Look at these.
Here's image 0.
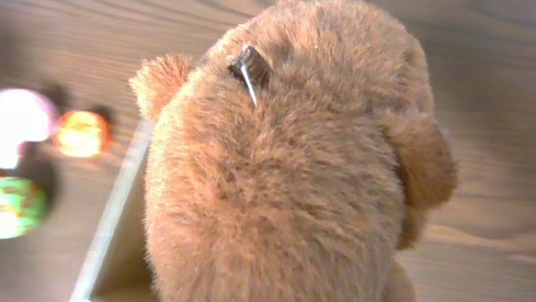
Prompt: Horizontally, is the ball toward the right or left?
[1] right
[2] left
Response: 2

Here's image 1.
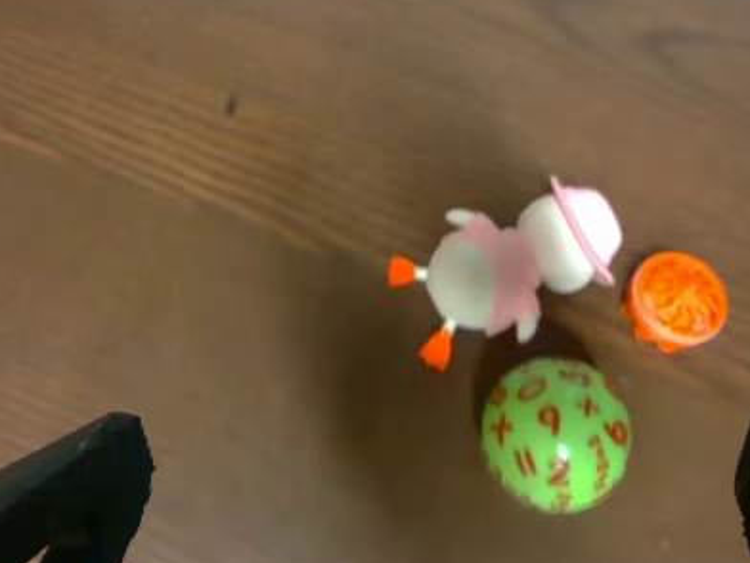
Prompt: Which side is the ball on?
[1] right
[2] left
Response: 1

